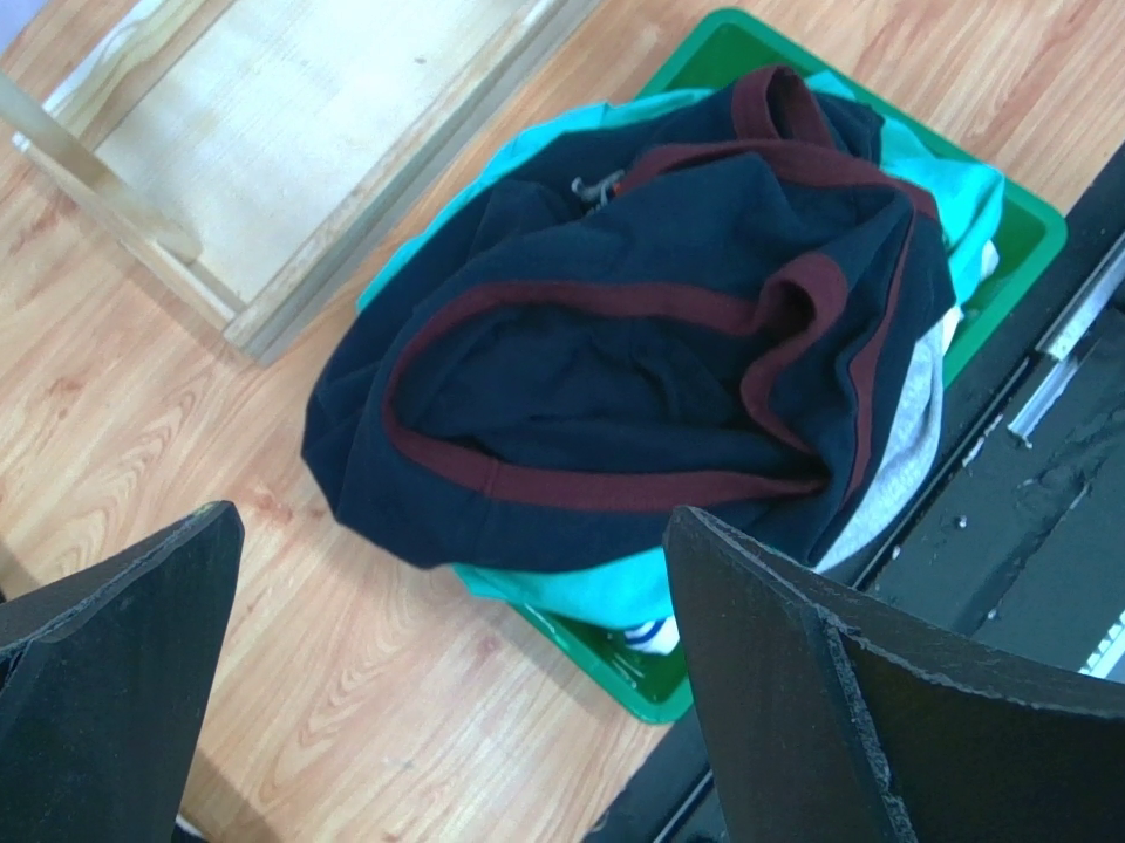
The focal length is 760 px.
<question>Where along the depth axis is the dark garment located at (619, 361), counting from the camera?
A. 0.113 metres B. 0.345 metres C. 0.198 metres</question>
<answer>B</answer>
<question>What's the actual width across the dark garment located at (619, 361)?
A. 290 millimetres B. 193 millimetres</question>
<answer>A</answer>
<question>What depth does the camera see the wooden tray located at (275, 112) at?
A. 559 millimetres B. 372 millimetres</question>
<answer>A</answer>
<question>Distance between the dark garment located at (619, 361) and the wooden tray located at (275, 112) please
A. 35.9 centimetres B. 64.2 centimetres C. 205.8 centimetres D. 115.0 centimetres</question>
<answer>A</answer>
